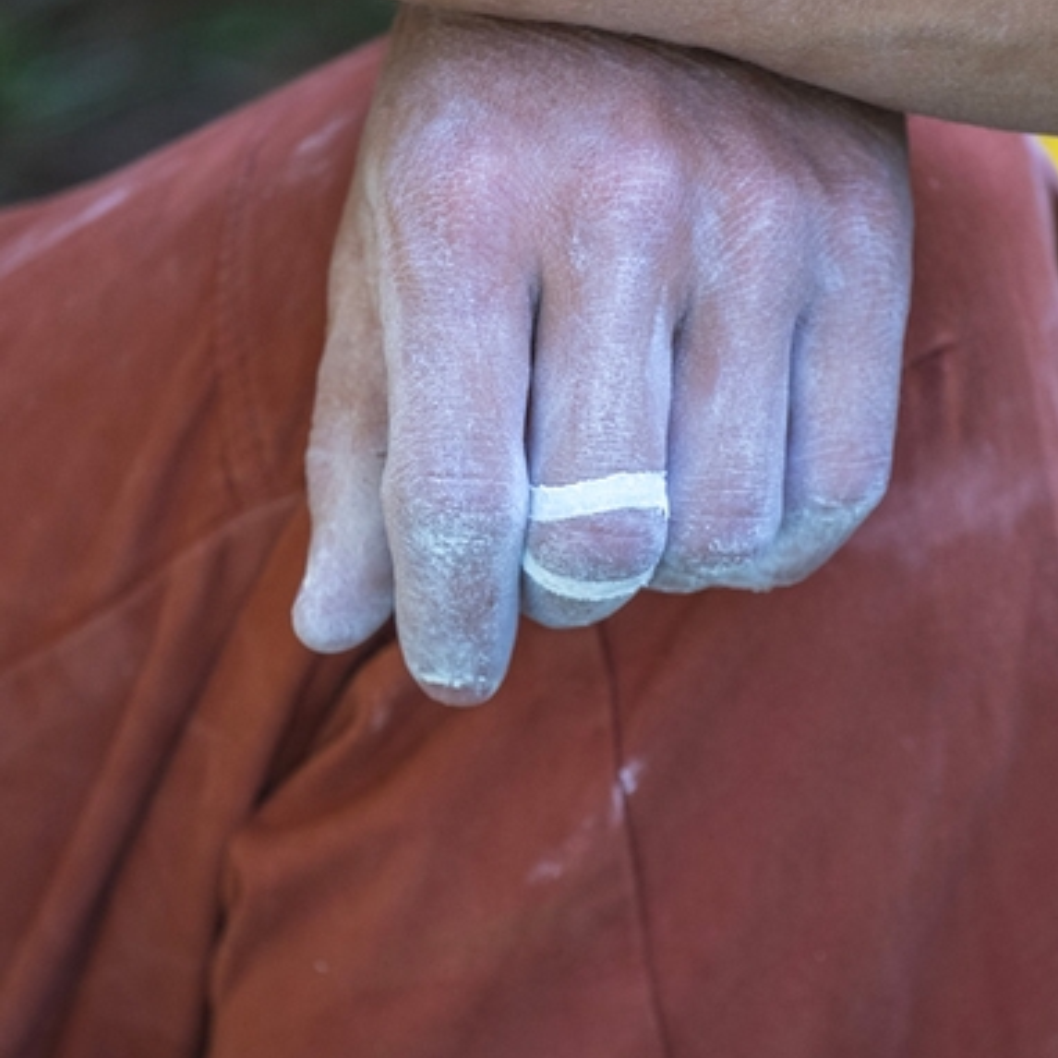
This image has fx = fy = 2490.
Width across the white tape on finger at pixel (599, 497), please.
0.021m
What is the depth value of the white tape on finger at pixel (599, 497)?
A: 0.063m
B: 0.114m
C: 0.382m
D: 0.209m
C
